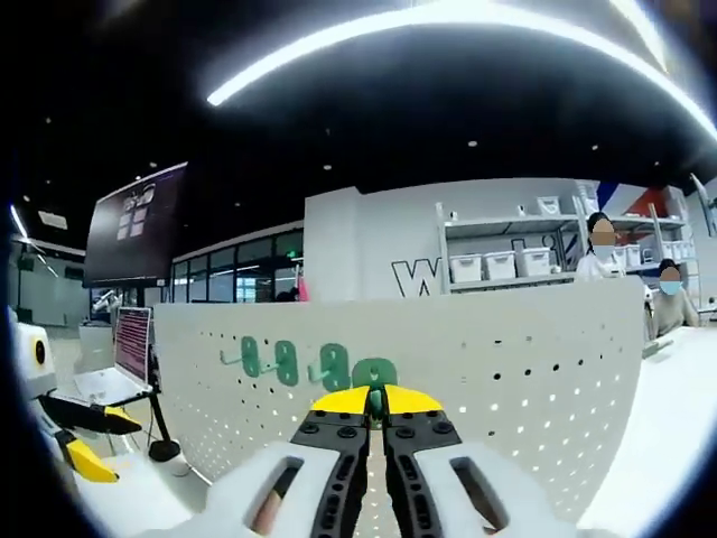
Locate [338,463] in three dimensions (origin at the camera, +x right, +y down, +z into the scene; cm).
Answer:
(-0.9, 5.1, 4.9)

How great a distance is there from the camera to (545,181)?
225.7cm

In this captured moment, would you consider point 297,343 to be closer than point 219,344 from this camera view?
Yes

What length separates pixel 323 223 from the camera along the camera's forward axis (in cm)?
286.9

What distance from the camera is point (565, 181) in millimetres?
2155

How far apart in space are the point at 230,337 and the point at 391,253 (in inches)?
102.61

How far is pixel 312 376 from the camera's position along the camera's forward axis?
0.191 metres

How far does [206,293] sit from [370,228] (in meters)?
3.687

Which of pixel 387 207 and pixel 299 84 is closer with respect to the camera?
pixel 299 84

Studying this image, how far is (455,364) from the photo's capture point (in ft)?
0.521

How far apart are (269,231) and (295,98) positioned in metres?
2.538

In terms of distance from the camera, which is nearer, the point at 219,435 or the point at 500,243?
the point at 219,435

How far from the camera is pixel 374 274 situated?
2.813 meters

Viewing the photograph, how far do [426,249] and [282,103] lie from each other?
2154 millimetres

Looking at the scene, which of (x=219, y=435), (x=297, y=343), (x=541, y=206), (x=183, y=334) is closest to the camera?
(x=297, y=343)

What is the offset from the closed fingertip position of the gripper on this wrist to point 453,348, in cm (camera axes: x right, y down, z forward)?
(4.8, -0.3, 3.3)

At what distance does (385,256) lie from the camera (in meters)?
2.802

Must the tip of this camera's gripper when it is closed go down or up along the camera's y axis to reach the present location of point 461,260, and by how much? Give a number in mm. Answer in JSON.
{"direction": "up", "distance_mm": 189}

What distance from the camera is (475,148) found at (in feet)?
6.973

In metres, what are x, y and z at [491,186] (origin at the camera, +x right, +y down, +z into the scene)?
(1.456, -1.092, 2.492)

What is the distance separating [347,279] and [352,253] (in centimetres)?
30.0

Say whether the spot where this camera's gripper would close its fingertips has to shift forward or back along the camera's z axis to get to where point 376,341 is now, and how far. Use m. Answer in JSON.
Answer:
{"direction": "forward", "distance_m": 0.050}

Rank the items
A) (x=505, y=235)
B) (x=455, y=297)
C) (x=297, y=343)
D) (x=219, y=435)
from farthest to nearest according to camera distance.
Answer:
(x=505, y=235) > (x=219, y=435) > (x=297, y=343) > (x=455, y=297)

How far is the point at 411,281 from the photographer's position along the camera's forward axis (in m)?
2.667

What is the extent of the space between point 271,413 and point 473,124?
2518 millimetres

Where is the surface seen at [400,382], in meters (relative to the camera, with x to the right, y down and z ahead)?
(0.022, 0.082, 0.169)

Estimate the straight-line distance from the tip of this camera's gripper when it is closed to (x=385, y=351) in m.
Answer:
0.048
